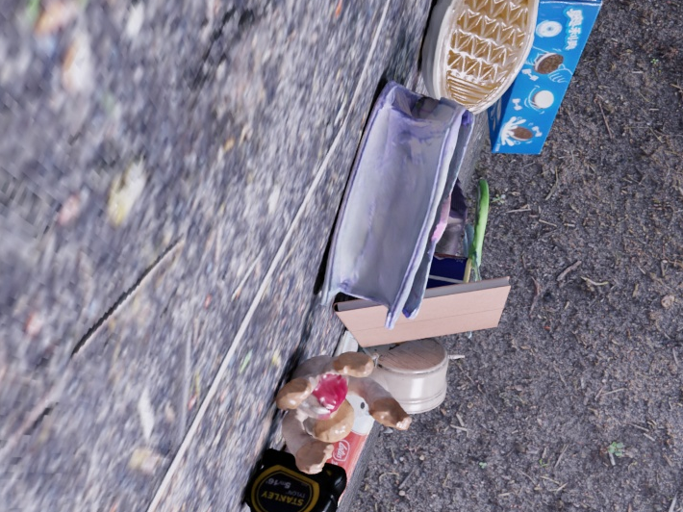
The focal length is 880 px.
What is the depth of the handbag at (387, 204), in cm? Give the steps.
Edge pixels: (452, 101), (384, 325)
Real size across the line of sight ≈ 16.5 cm
Apparent size = √((452 - 384)² + (325 - 101)²) = 234 px
Depth = focal length · real size / apparent size = 880 · 16.5 / 234 = 62.1 cm
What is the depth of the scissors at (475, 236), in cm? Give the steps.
Edge pixels: (483, 178), (471, 281)
Real size across the line of sight ≈ 11.1 cm
Apparent size = √((483 - 471)² + (281 - 178)²) = 104 px
Depth = focal length · real size / apparent size = 880 · 11.1 / 104 = 93.9 cm
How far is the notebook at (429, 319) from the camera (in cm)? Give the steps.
Edge pixels: (335, 315), (510, 287)
Real size across the line of sight ≈ 16.0 cm
Apparent size = √((510 - 335)² + (315 - 287)²) = 177 px
Depth = focal length · real size / apparent size = 880 · 16.0 / 177 = 79.5 cm
